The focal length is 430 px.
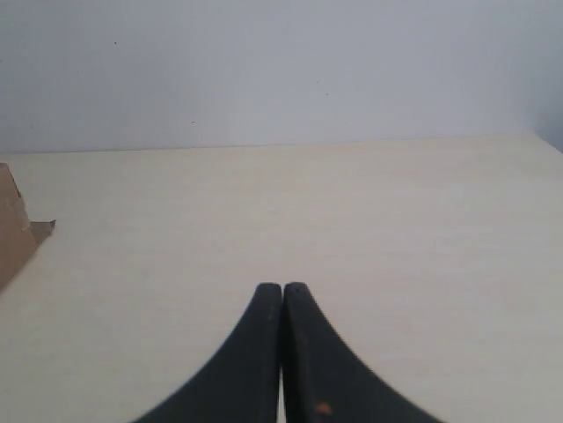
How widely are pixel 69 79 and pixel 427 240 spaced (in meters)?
0.532

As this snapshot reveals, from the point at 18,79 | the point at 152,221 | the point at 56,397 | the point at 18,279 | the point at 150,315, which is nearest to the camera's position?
the point at 56,397

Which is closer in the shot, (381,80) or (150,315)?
(150,315)

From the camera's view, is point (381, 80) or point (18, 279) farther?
point (381, 80)

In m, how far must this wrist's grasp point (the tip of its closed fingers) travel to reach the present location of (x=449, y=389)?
0.256

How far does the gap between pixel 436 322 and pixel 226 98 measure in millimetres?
432

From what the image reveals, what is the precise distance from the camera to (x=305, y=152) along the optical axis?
0.667m

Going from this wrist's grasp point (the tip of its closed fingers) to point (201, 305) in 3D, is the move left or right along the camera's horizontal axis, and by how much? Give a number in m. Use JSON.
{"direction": "left", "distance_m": 0.071}

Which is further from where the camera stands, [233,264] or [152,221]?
[152,221]

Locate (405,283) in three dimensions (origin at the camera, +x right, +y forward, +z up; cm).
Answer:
(11.8, 41.3, -8.4)

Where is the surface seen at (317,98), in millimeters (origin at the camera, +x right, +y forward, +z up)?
(55, 654, 146)

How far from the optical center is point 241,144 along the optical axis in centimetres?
69.1

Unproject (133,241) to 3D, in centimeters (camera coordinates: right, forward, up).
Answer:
(-16.2, 47.9, -5.2)

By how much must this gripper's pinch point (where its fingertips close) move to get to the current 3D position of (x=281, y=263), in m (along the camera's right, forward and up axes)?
(0.001, 0.320, -0.038)

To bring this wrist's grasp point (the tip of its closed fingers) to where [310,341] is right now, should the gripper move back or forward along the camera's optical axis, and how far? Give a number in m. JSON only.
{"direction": "back", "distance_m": 0.035}

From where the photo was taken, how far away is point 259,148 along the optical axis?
2.242 feet

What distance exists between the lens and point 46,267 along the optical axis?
0.444 meters

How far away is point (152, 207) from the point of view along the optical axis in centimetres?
53.9

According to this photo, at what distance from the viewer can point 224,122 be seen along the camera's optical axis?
67.1 cm

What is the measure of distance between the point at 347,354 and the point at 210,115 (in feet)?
2.010

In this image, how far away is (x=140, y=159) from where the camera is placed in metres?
0.658

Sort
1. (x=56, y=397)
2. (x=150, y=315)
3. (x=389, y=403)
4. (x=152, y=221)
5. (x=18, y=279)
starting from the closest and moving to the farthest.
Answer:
(x=389, y=403)
(x=56, y=397)
(x=150, y=315)
(x=18, y=279)
(x=152, y=221)

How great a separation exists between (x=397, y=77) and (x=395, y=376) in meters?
0.448

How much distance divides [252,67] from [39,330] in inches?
16.67

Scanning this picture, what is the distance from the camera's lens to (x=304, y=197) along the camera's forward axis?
1.812ft

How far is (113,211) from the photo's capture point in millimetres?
532

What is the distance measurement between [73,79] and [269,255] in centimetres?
40.5
